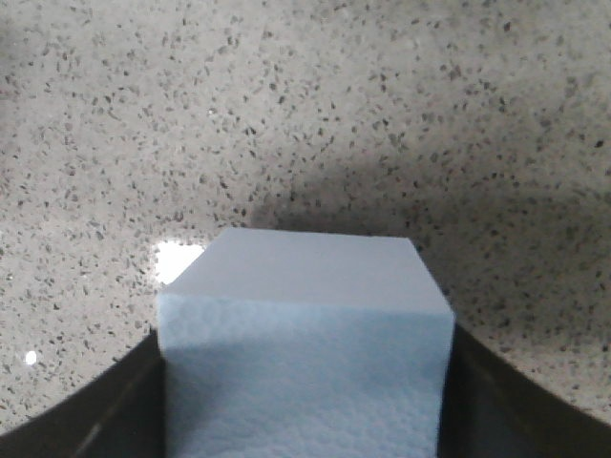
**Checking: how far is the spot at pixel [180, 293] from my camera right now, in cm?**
About 9.2 centimeters.

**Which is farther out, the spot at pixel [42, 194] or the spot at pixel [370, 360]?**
The spot at pixel [42, 194].

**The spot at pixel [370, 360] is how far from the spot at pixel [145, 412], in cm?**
About 4.2 centimeters.

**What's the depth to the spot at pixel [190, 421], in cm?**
About 9.5 centimeters.

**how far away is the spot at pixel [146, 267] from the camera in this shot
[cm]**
About 17.3 centimeters.

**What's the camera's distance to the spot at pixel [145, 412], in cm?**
About 8.5 centimeters.

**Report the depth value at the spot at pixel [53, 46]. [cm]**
About 16.5 centimeters.

